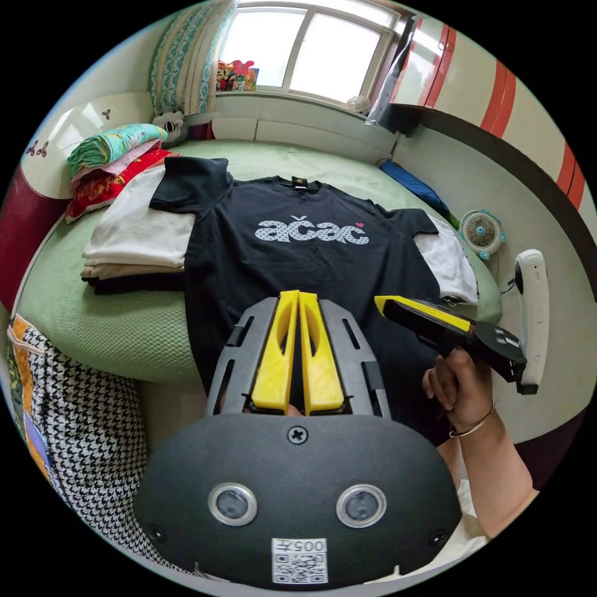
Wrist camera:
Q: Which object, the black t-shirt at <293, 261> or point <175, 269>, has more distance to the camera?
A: the black t-shirt at <293, 261>
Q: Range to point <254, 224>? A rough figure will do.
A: 15 in
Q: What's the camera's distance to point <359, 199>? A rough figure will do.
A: 22 in
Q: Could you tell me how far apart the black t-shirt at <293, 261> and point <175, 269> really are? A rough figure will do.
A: 8 in
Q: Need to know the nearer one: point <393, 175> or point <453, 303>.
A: point <453, 303>
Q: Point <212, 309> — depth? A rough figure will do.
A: 10 in
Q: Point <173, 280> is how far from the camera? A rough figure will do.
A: 10 in
